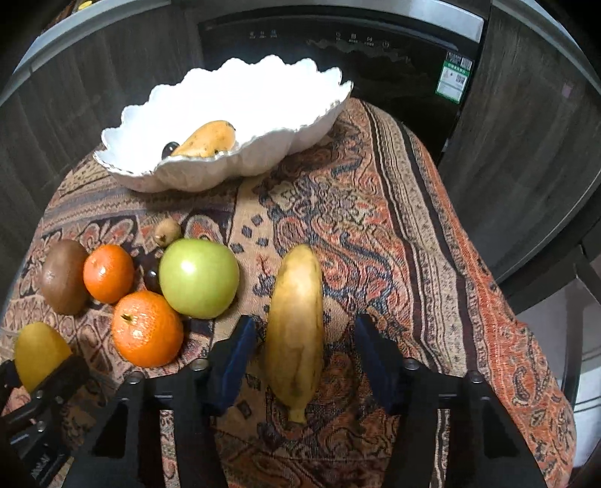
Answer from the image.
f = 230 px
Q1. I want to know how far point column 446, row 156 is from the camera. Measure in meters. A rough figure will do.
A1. Point column 446, row 156 sits 0.35 m from the camera.

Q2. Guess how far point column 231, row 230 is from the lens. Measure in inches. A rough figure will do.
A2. The distance between the lens and point column 231, row 230 is 7 in.

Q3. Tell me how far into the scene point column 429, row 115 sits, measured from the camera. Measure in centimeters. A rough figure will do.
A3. In this image, the depth of point column 429, row 115 is roughly 30 cm.

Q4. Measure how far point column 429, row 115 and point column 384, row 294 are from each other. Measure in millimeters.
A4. The direct distance between point column 429, row 115 and point column 384, row 294 works out to 359 mm.

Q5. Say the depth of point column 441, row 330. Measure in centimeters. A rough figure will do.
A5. From the viewpoint of this photo, point column 441, row 330 is 13 cm away.

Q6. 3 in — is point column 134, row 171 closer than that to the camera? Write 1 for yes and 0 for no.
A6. 0

